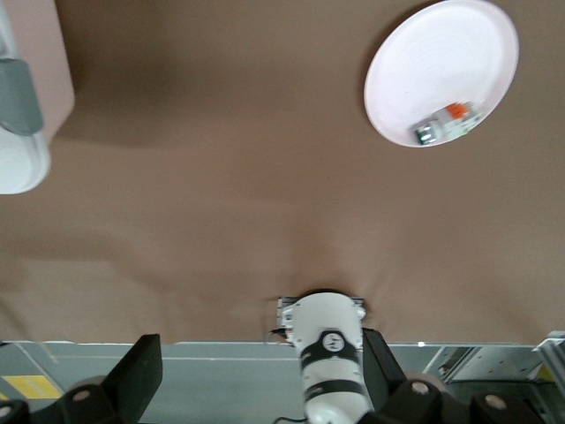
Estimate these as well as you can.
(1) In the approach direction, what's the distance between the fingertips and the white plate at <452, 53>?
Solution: 284 millimeters
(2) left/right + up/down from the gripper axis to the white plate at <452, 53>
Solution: 223 millimeters to the right and 228 millimeters up
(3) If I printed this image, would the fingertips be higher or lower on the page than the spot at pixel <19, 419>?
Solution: higher
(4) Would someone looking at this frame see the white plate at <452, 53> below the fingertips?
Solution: no
